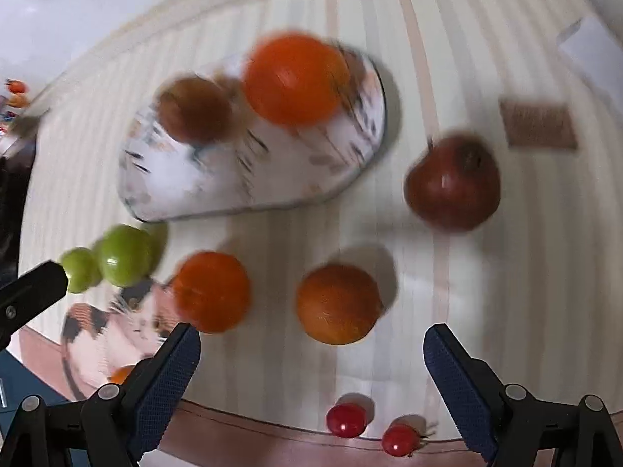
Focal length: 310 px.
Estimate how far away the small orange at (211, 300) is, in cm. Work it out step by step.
True size ≈ 6.2 cm
Edge pixels: (211, 251), (211, 333)
Apparent size = 333 − 251 = 82 px
Distance from the camera = focal length × true size ÷ apparent size = 310 × 6.2 ÷ 82 = 23.4 cm
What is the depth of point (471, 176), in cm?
15.8
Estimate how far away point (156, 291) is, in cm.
28.6
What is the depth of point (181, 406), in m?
0.259
